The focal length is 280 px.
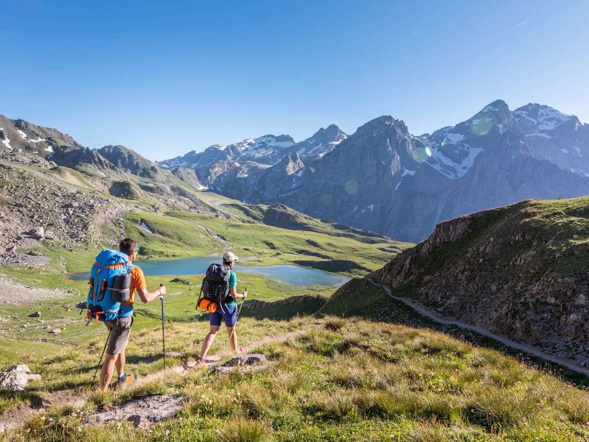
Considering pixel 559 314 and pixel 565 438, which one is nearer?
pixel 565 438

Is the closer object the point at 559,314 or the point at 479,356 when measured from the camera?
the point at 479,356

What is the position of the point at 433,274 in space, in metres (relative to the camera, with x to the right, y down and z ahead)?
(17.78, 6.95, 36.28)

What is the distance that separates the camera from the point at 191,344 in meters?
14.4

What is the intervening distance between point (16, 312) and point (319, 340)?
7904cm

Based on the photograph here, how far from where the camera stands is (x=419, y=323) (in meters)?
28.5

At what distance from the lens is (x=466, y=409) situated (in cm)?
604

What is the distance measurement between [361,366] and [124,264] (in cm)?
820

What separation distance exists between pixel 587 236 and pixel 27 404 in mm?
36746

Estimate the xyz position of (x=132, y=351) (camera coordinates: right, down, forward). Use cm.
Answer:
(-780, 630, 1347)

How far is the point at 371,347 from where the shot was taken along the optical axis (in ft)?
38.6

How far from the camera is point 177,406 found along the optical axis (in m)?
6.53

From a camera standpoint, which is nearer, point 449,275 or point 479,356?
point 479,356

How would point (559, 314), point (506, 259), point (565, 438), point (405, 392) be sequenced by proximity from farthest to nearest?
point (506, 259), point (559, 314), point (405, 392), point (565, 438)

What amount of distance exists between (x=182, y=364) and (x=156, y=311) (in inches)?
2976

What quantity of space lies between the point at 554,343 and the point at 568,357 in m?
2.05

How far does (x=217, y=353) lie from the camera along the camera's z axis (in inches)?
498

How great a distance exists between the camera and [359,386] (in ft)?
25.1

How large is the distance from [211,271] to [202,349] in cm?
300

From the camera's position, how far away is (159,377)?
8.59m

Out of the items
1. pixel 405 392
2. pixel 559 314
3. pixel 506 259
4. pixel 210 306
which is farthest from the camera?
pixel 506 259

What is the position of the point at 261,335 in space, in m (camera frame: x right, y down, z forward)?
(-2.00, 6.91, 16.97)

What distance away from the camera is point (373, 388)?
7.32 meters
